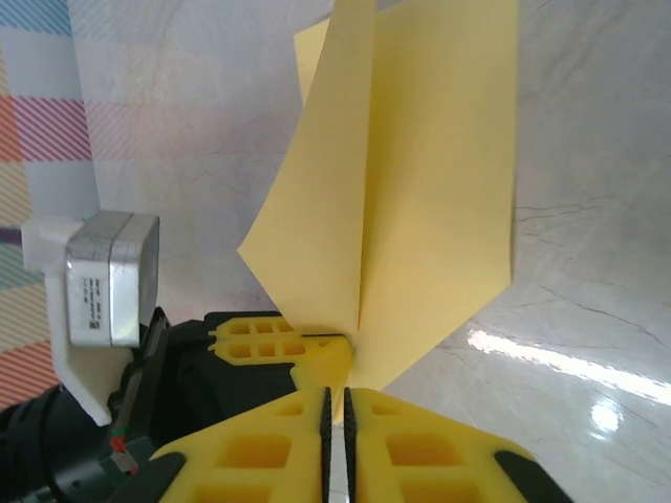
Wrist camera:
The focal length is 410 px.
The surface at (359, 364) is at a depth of 7.9 inches.
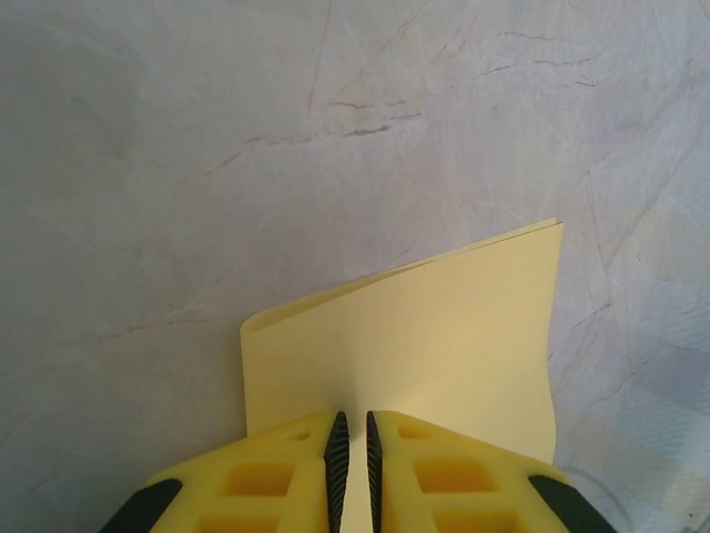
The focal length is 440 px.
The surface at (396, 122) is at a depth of 3.2 inches.
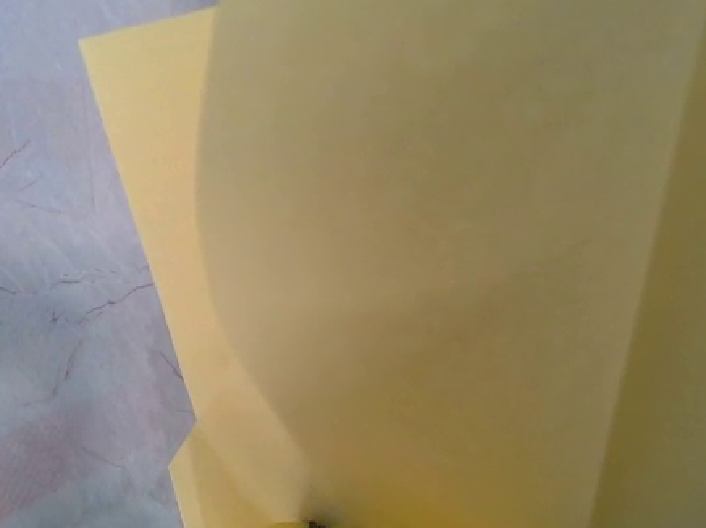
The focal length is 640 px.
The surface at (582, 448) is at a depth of 2.5 inches.
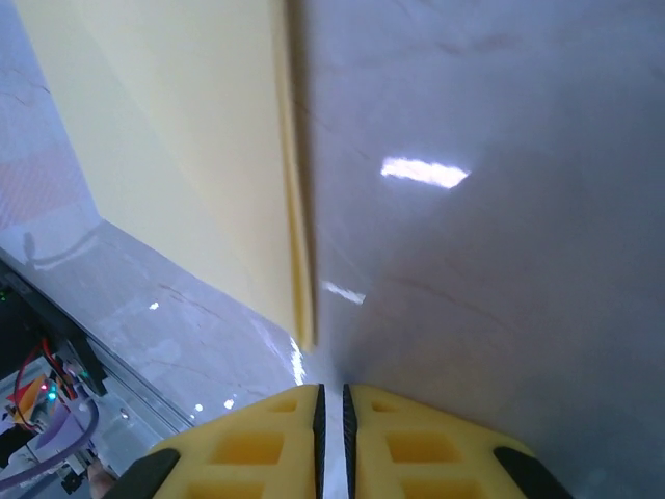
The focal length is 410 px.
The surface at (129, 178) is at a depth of 4.4 inches.
